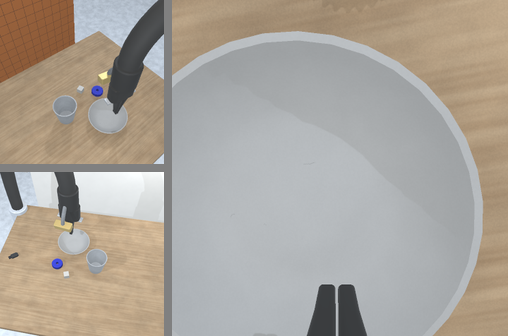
The Euclidean distance from the bowl at (295, 198) to the spot at pixel (272, 311) measures 5.2 cm.
The camera sees the bowl at (295, 198) at a depth of 16.7 cm.
Between the spot at pixel (457, 266) and the spot at pixel (281, 259), the one that lies farther from the camera is the spot at pixel (281, 259).
The scene depth at the spot at pixel (453, 29) is 15.9 cm.
